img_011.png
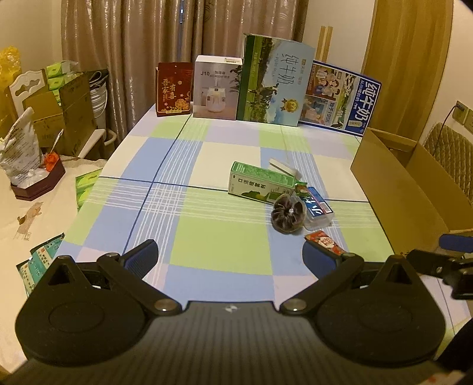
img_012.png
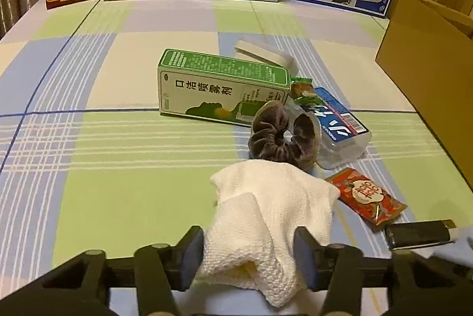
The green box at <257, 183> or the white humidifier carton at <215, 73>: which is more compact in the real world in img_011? The green box.
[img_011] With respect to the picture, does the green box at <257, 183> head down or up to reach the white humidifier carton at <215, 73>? Up.
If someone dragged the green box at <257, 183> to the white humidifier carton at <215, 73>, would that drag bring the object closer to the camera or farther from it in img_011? Farther.
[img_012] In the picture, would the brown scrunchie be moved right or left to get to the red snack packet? Right.
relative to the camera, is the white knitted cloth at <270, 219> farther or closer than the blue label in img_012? Closer.
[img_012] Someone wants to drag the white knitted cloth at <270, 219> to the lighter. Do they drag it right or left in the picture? Right.
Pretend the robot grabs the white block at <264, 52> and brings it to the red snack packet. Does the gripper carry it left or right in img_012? Right.
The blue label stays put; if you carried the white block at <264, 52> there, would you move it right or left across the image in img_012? Right.
